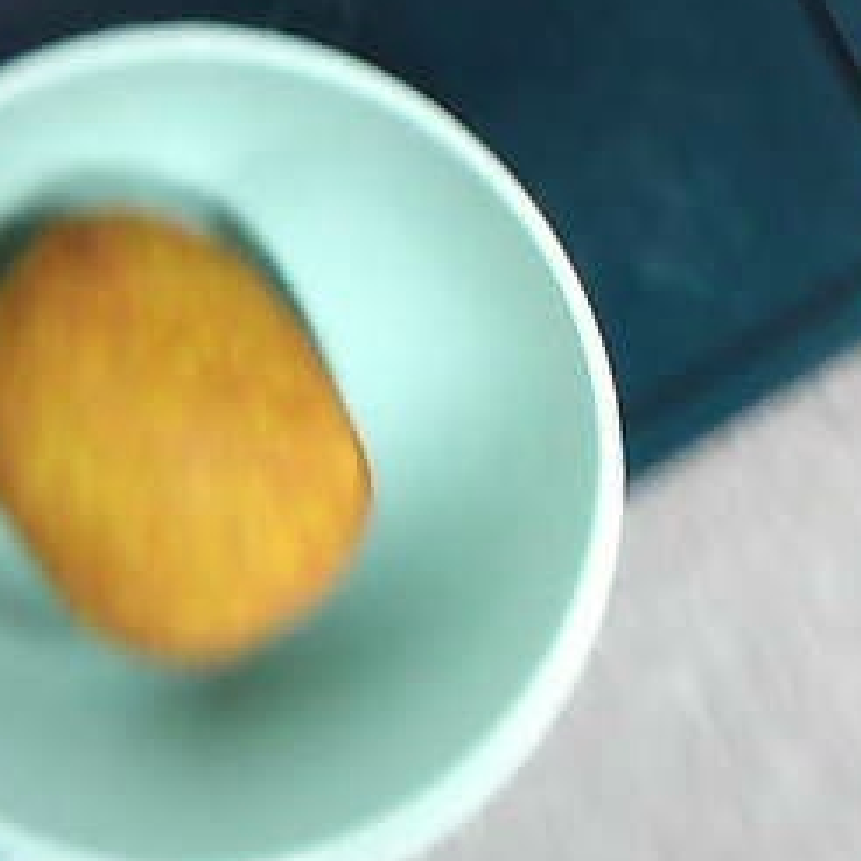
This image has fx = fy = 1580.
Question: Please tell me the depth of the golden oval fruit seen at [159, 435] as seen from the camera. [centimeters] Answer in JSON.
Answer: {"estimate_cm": 23.7}

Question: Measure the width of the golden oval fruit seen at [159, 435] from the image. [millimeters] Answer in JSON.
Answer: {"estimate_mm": 55}

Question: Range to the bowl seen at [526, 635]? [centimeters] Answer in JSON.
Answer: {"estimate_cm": 24.2}

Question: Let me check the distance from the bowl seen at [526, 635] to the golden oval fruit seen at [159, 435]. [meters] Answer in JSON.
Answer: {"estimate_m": 0.063}

